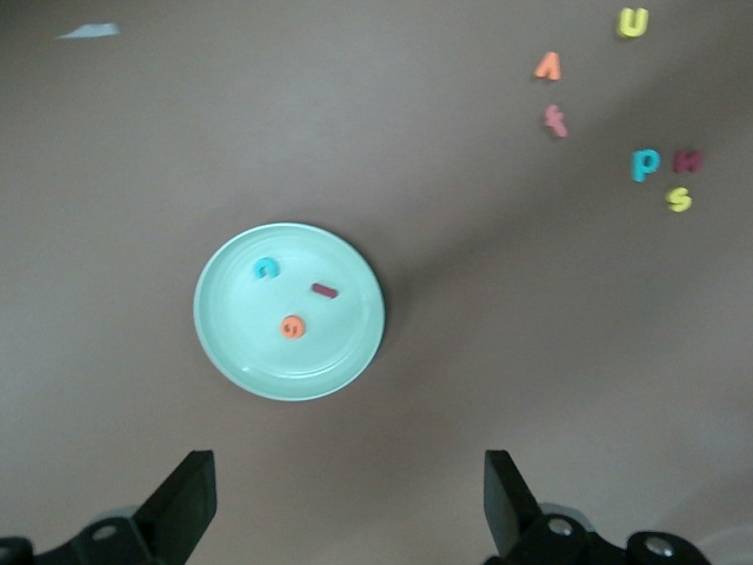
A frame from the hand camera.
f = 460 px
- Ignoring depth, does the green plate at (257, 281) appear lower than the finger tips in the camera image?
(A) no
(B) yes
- (A) no
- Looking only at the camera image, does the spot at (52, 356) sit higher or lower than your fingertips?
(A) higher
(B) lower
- (A) higher
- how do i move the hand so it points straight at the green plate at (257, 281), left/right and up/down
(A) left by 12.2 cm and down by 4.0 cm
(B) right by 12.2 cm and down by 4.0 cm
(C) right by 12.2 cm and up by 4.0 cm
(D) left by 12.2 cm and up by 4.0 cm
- (D) left by 12.2 cm and up by 4.0 cm
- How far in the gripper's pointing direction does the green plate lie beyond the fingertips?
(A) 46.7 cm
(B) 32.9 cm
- (B) 32.9 cm
